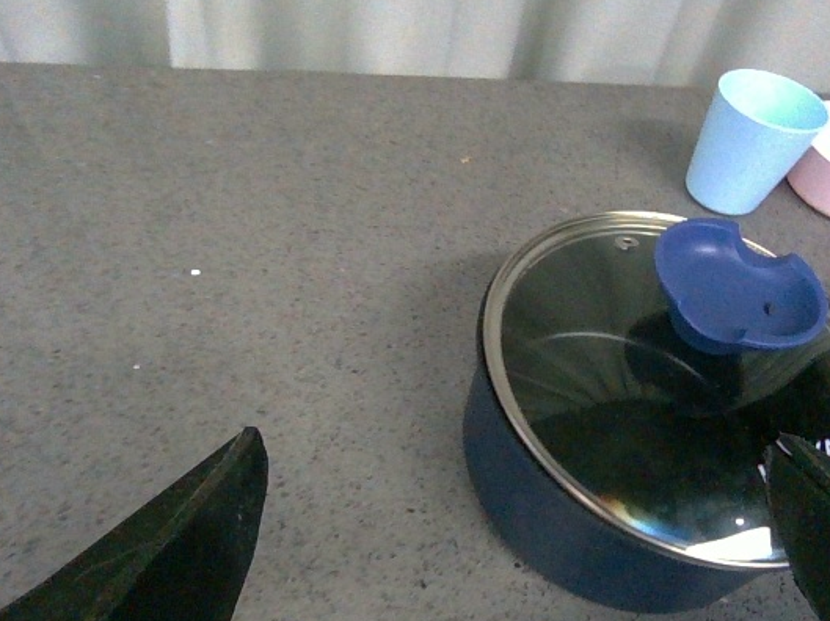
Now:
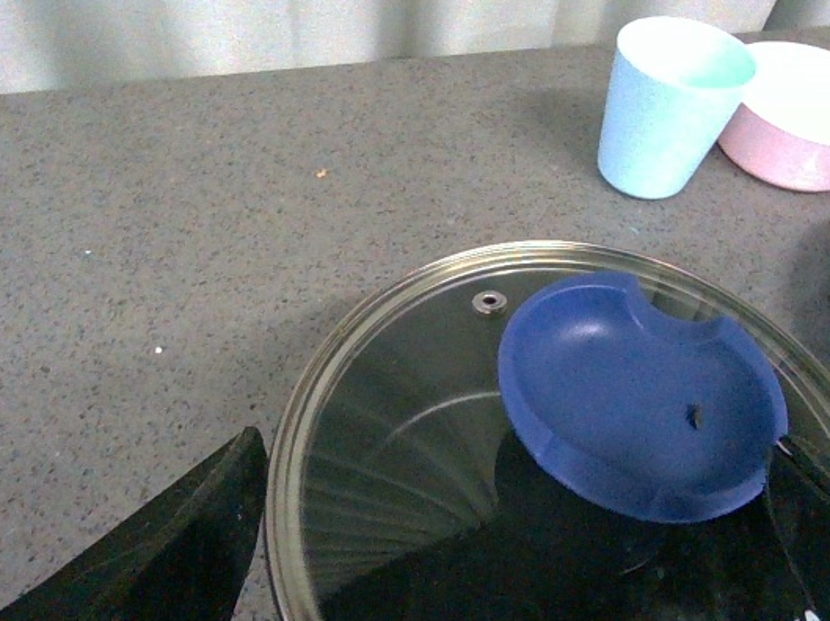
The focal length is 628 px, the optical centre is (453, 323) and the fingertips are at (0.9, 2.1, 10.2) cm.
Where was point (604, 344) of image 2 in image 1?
[716, 259]
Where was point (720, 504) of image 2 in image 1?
[780, 346]
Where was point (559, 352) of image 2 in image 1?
[688, 259]
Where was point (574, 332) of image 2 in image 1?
[698, 250]
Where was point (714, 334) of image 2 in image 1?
[787, 263]
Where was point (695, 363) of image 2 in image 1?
[772, 278]
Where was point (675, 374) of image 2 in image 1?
[758, 282]
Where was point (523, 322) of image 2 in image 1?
[664, 241]
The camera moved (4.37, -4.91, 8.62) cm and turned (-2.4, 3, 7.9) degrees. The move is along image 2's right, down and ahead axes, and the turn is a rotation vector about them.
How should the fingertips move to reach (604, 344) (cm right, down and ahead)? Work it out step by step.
In image 1: (716, 259)
Lens distortion: small
Without the rotation = (716, 259) rotated by (2.4, -3, -7.9) degrees = (667, 201)
Disparity in y = 201 − 344 = -143 px
Pixels from centre = 201 − 323 = -122 px
Depth = (focal length × move down − pixels from centre × move ahead) / disparity = (628 × (-4.91) − (-122) × 8.62) / (-143) = (-3083.48 − (-1051.64)) / (-143) = -2031.84 / (-143) = 14.2 cm
Right of the camera = (x − centre x) × depth / focal length = (604 − 453) × 14.2 / 628 = 3.4 cm
Down from the camera = (y − centre y) × depth / focal length = (344 − 323) × 14.2 / 628 = 0.5 cm
From the fingertips = (right, down, depth) − fingertips = (3.4, 0.5, 14.2) − (0.9, 2.1, 10.2) = (2.5, -1.6, 4.0) cm
Between the fingers? no
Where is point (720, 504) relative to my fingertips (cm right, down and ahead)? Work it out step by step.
In image 1: (780, 346)
Lens distortion: small
Without the rotation = (780, 346) rotated by (2.4, -3, -7.9) degrees = (738, 278)
Disparity in y = 278 − 504 = -226 px
Pixels from centre = 278 − 323 = -45 px
Depth = (focal length × move down − pixels from centre × move ahead) / disparity = (628 × (-4.91) − (-45) × 8.62) / (-226) = (-3083.48 − (-387.9)) / (-226) = -2695.58 / (-226) = 11.9 cm
Right of the camera = (x − centre x) × depth / focal length = (720 − 453) × 11.9 / 628 = 5.1 cm
Down from the camera = (y − centre y) × depth / focal length = (504 − 323) × 11.9 / 628 = 3.4 cm
From the fingertips = (right, down, depth) − fingertips = (5.1, 3.4, 11.9) − (0.9, 2.1, 10.2) = (4.2, 1.3, 1.7) cm
Between the fingers? no
